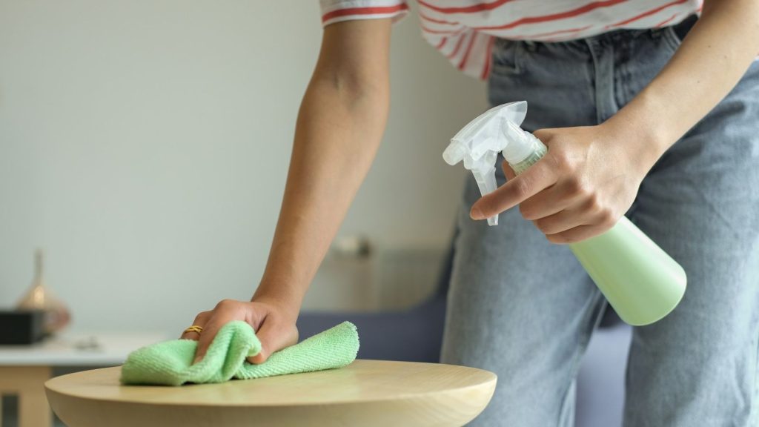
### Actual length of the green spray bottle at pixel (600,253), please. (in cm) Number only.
22.1

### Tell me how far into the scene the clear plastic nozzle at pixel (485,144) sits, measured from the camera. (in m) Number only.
1.048

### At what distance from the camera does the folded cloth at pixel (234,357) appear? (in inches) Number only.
39.9

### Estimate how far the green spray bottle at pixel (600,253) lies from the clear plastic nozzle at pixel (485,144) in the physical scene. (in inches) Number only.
5.7

